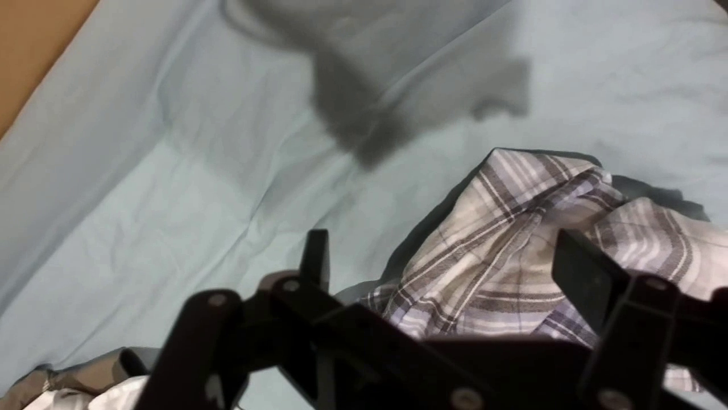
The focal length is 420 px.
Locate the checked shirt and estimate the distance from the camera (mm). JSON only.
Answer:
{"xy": [495, 256], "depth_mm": 305}

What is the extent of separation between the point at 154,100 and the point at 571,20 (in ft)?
1.156

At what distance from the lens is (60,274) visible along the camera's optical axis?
1.469ft

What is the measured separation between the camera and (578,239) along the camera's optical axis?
14.7 centimetres

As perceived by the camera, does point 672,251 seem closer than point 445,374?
No

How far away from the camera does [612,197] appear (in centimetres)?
31.7

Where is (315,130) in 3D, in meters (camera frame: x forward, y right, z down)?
(0.366, -0.045, -0.067)

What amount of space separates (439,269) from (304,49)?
0.689 feet

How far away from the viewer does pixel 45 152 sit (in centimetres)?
40.2

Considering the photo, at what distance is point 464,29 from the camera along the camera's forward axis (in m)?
0.324

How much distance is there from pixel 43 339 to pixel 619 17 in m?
0.652

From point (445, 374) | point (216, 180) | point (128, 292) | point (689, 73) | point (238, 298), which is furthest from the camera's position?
point (128, 292)

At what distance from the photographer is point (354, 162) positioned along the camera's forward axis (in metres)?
0.370

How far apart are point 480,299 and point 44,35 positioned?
428 mm

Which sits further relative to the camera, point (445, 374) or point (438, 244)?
point (438, 244)

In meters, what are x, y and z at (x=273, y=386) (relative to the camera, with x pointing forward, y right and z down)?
(0.458, -0.102, 0.197)

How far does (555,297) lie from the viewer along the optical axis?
281 mm

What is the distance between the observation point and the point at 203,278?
1.412 ft
